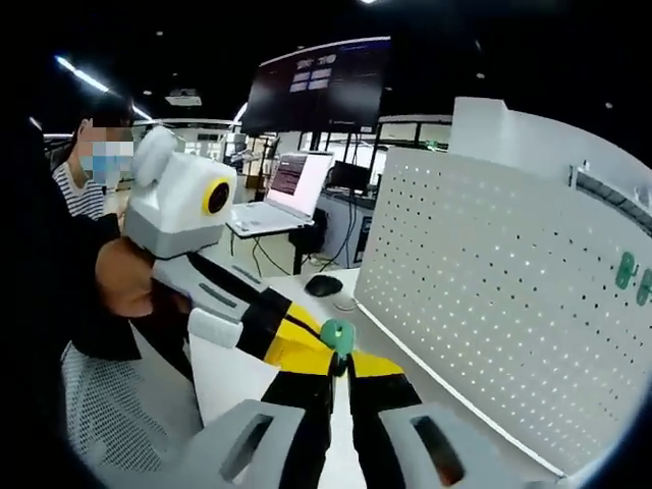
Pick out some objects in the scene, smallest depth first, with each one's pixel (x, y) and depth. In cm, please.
1. large black display screen: [338, 87]; 50.2 cm
2. black computer mouse: [320, 285]; 53.6 cm
3. silver laptop: [295, 185]; 75.4 cm
4. black computer monitor: [341, 174]; 279.8 cm

